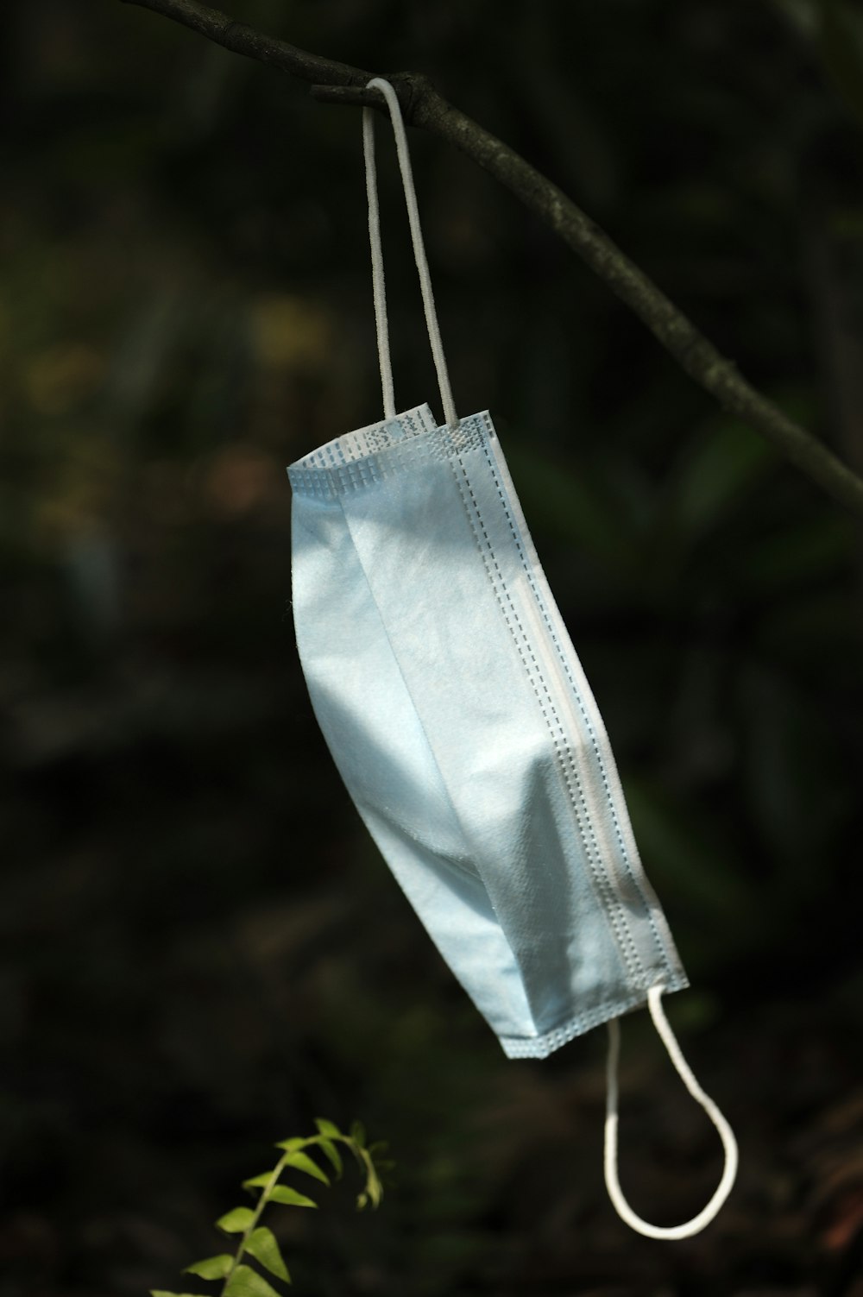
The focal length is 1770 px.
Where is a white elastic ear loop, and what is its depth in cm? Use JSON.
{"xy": [417, 255], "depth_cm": 52.0}
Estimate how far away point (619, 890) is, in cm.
54.4
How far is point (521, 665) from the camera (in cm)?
52.8
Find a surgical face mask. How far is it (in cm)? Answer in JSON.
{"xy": [475, 724], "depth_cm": 53.1}
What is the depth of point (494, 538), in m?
0.53
